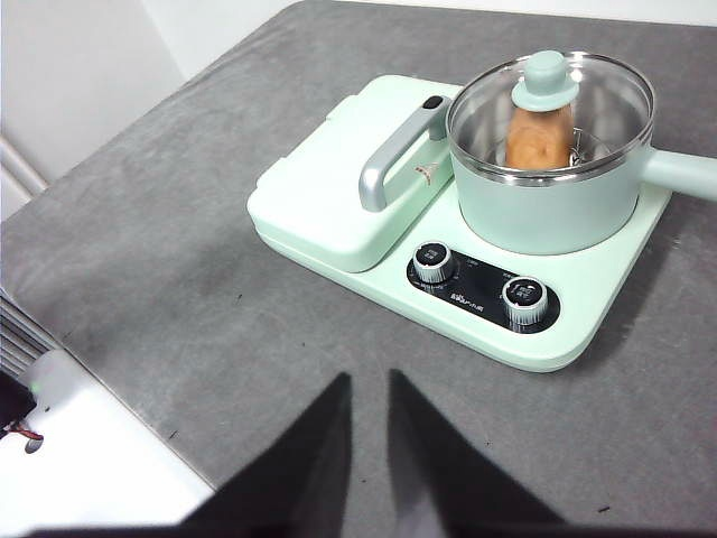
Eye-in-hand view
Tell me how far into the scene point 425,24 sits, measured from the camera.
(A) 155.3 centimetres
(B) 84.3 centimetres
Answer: B
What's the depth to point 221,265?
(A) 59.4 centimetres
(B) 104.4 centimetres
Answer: A
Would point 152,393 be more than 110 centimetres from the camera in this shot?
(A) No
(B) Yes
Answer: A
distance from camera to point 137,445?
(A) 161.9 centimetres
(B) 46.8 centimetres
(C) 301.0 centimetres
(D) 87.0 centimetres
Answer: B
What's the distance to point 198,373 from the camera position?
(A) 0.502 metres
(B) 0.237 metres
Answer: A
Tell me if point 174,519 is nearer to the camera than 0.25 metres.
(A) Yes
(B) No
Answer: B
